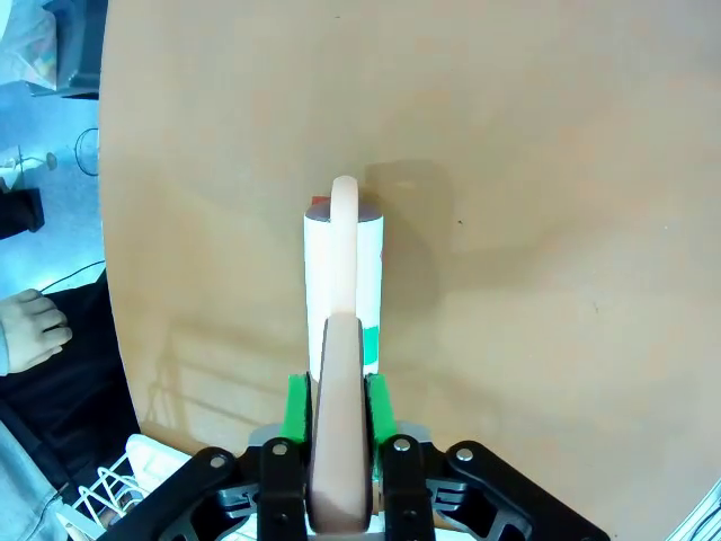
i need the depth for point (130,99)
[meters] 0.258 m
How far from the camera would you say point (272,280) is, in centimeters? 28.6 cm
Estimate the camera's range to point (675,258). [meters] 0.198 m
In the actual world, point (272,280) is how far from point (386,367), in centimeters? 10.3 cm
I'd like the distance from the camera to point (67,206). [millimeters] 1221 mm
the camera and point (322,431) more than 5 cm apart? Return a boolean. True
